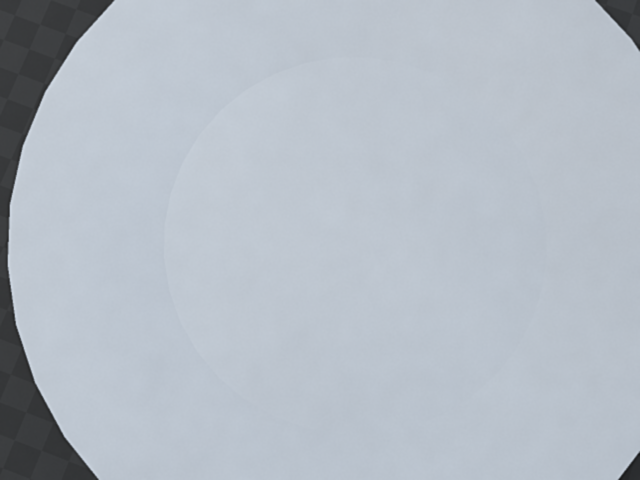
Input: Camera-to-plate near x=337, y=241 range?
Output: Somewhere near 37.2 centimetres.
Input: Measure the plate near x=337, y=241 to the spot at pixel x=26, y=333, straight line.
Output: They're about 10.1 centimetres apart.
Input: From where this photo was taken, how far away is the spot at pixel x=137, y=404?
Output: It's 35.4 centimetres away.
